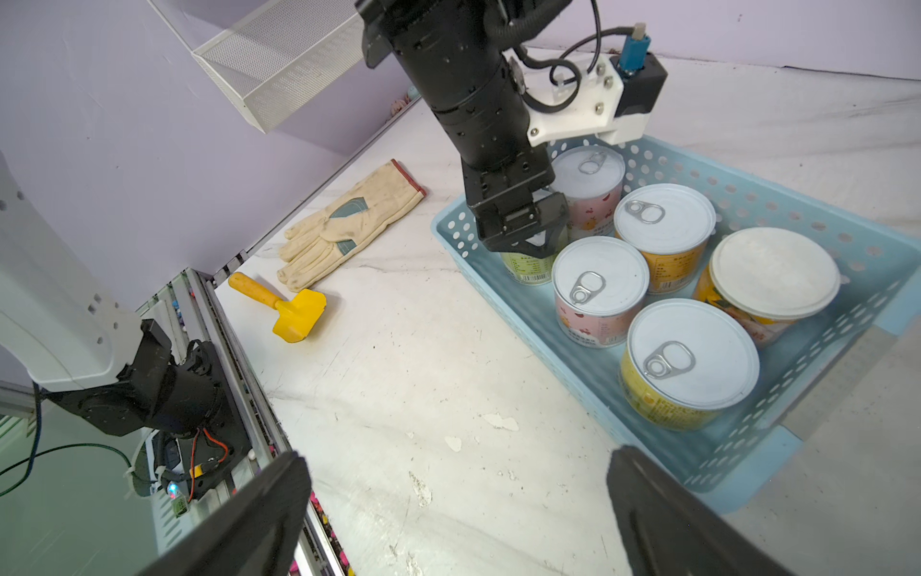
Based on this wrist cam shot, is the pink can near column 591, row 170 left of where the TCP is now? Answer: No
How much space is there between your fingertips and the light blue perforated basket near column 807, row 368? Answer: About 254 mm straight-line.
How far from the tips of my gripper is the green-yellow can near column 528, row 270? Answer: The fingertips are 259 mm from the green-yellow can near column 528, row 270.
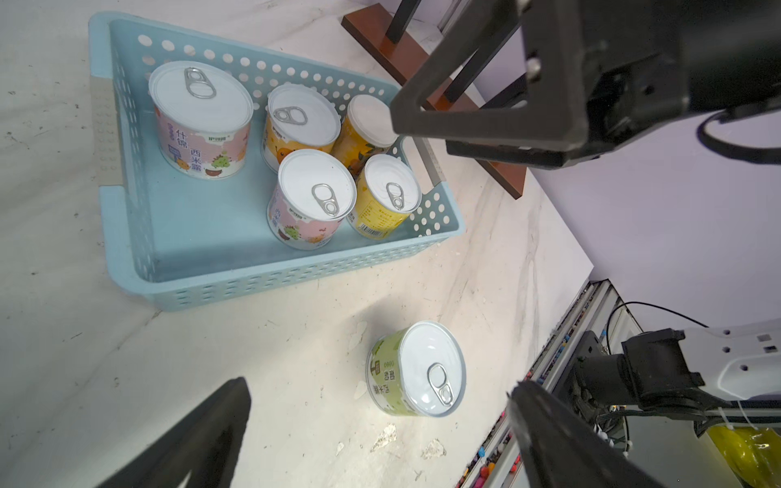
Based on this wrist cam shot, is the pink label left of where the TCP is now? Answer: Yes
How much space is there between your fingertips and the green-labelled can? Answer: About 153 mm straight-line.
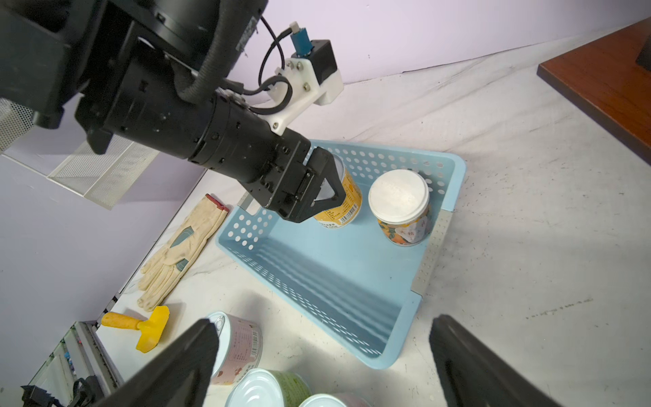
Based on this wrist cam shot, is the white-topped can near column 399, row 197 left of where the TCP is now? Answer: No
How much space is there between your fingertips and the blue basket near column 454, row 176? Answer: About 205 mm straight-line.
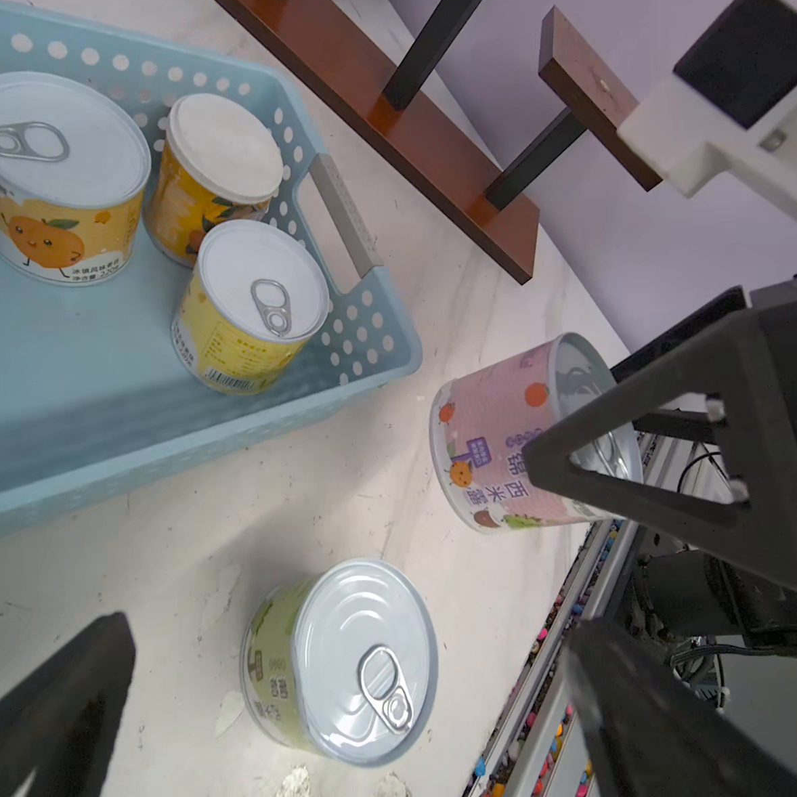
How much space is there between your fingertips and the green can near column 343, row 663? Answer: About 115 mm straight-line.
